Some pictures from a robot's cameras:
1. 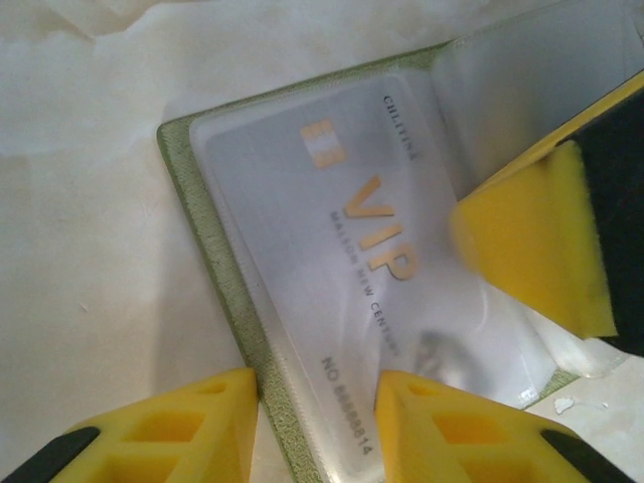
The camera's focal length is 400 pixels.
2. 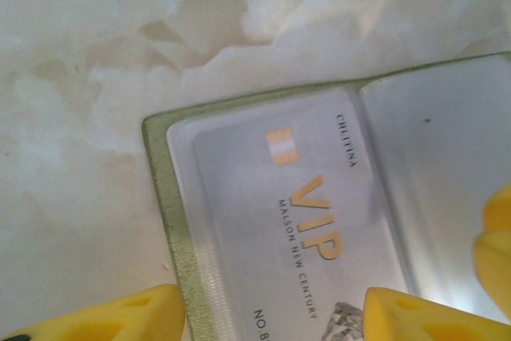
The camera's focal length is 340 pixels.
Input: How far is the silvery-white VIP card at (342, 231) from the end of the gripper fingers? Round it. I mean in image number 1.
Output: 4 centimetres
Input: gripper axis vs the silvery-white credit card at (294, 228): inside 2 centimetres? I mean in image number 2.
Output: yes
